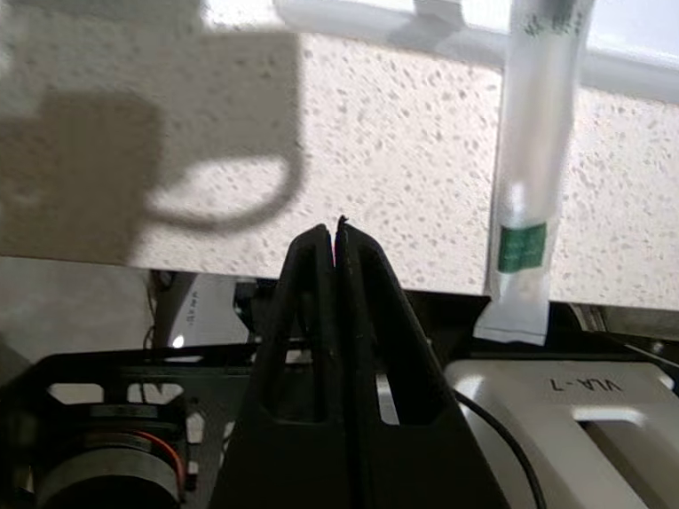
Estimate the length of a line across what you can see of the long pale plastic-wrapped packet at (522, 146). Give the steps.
Real size ≈ 3.4 cm
Edges: (498, 144), (567, 151)
Apparent size = √((567 - 498)² + (151 - 144)²) = 69 px
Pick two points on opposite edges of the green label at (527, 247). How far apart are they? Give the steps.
Real size ≈ 2.6 cm
Edges: (499, 247), (544, 247)
Apparent size = 544 - 499 = 45 px
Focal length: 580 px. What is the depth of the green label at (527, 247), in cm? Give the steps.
Distance = focal length · real size / apparent size = 580 · 2.6 / 45 = 33.5 cm
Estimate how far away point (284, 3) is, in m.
0.254
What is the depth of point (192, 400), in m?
0.386
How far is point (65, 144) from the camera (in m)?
0.264
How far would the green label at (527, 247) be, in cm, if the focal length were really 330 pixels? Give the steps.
Distance = focal length · real size / apparent size = 330 · 2.6 / 45 = 19.1 cm
